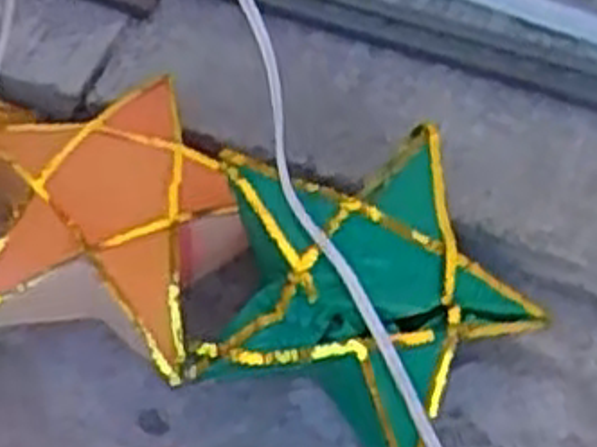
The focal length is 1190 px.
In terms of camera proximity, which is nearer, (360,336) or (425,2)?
(360,336)

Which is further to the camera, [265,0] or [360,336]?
[265,0]

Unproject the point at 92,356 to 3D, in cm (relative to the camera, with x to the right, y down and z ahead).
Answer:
(-13.1, 8.5, 77.0)

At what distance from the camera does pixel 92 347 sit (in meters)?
0.776

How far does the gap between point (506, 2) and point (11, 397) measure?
0.505m

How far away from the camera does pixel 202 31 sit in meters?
0.945

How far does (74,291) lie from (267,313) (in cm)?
12.9

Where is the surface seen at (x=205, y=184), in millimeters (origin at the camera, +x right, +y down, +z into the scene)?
(-60, -26, 776)

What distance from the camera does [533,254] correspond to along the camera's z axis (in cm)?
82.5

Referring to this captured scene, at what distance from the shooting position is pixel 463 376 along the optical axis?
2.587 ft

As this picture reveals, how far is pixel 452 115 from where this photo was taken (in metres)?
0.888

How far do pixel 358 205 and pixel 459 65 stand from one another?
238mm

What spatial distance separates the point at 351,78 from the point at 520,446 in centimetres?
30.3

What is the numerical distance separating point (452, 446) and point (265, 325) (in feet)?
0.486

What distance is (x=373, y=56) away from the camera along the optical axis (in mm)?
924

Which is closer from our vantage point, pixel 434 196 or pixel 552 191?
pixel 434 196

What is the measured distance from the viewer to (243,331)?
720mm

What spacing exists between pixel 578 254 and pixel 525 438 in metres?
0.135

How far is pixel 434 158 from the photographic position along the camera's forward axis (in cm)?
78.4

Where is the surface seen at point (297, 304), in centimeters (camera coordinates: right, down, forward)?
(-0.1, 4.8, 71.6)

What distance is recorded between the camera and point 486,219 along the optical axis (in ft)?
2.728

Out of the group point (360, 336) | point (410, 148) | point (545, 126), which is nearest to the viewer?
point (360, 336)

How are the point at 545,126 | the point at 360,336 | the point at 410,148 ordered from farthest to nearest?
the point at 545,126 > the point at 410,148 > the point at 360,336
